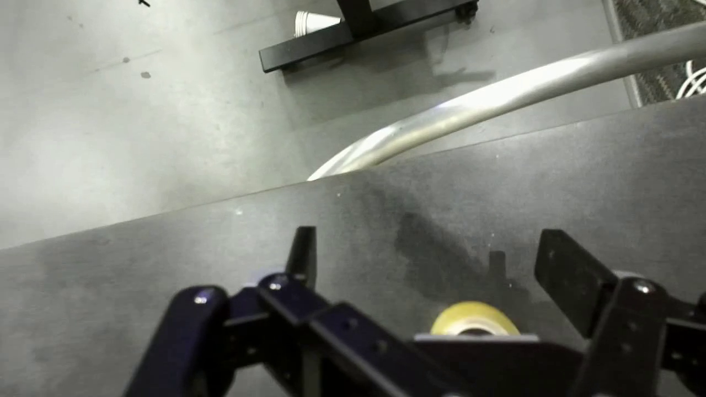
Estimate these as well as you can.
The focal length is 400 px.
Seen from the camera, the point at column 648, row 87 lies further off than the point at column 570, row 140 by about 75 cm.
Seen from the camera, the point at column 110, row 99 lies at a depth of 130 cm.
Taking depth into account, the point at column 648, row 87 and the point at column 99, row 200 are 156 cm apart.
